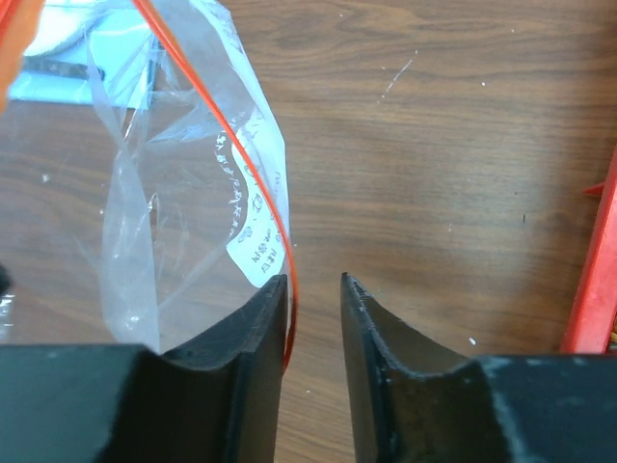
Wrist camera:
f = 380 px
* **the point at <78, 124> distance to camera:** 380 millimetres
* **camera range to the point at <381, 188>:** 279 millimetres
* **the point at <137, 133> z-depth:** 354 millimetres
